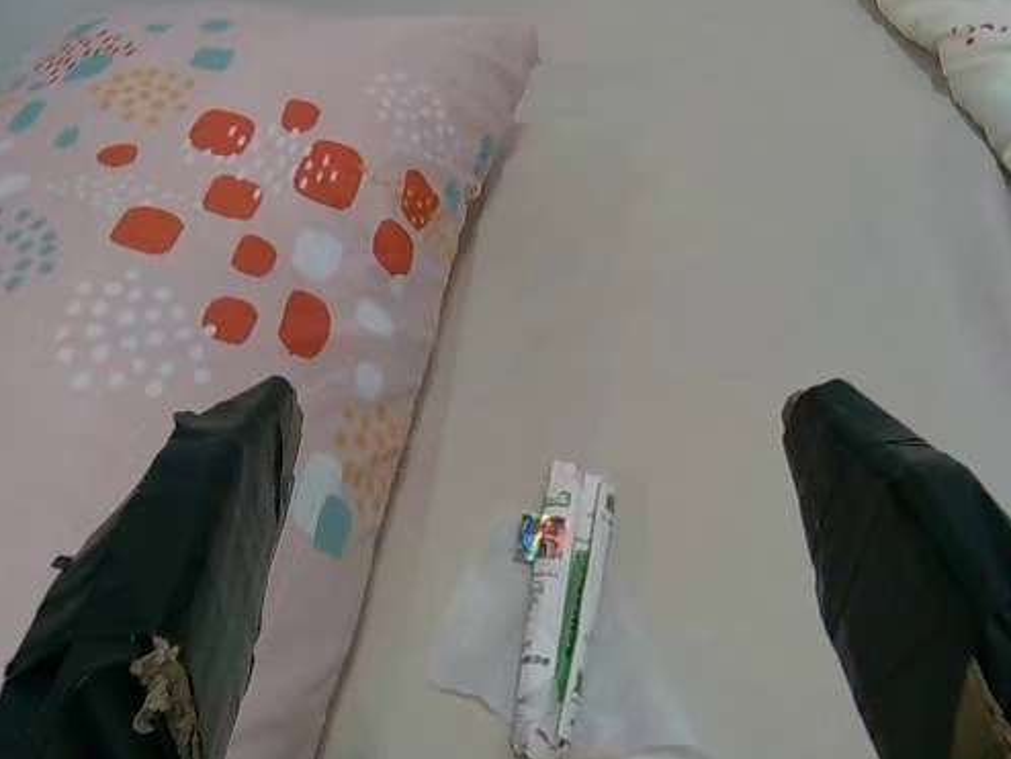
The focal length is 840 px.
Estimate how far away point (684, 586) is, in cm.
39.1
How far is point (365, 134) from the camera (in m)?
0.456
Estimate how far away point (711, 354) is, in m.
0.497
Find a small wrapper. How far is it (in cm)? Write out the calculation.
Pixel: (559, 610)
Edges: (524, 758), (577, 467)
Size in pixels = sqrt((577 - 524)**2 + (758 - 467)**2) = 296 px
True size ~ 14.4 cm
Depth = focal length * true size / size in pixels = 840 * 14.4 / 296 = 40.9 cm
